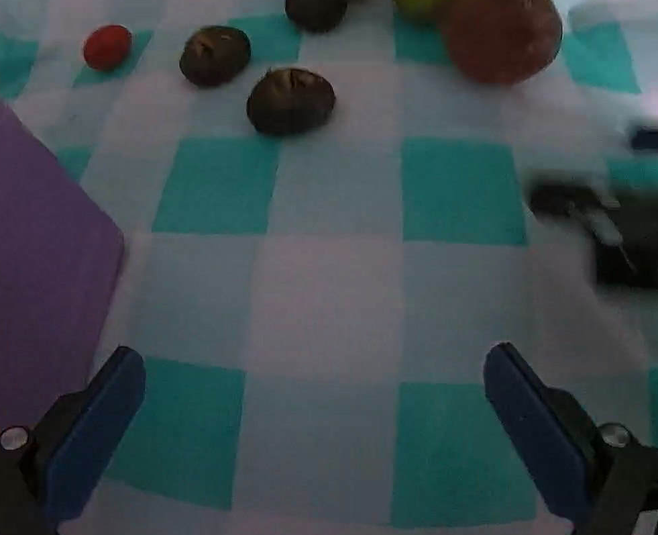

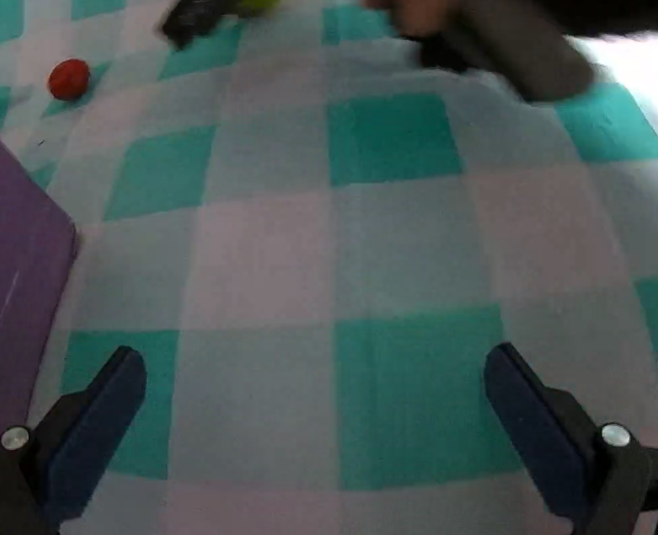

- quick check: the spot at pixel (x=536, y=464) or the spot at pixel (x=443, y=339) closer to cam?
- The spot at pixel (x=536, y=464).
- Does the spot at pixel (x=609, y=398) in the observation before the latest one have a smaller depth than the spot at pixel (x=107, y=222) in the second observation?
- Yes.
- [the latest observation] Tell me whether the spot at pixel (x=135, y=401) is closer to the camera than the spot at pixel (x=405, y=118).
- Yes.
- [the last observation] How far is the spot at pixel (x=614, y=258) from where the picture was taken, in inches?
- 5.1in.
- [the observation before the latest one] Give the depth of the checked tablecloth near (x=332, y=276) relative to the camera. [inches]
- 6.5in.
